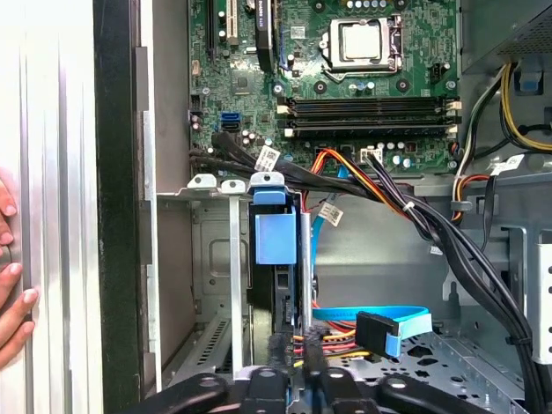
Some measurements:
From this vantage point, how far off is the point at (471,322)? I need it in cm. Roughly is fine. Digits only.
31
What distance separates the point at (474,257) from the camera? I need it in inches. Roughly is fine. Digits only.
9
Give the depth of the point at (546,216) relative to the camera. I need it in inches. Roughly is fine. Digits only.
8
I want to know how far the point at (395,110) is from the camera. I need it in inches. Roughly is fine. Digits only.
12
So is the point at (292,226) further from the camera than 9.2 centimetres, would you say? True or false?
True.
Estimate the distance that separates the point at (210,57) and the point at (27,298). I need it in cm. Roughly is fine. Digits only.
29
